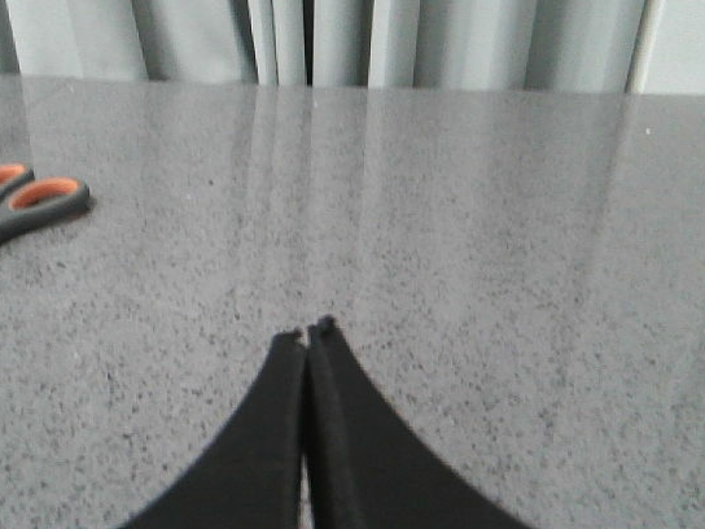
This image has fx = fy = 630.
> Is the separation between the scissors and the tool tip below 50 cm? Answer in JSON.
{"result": true}
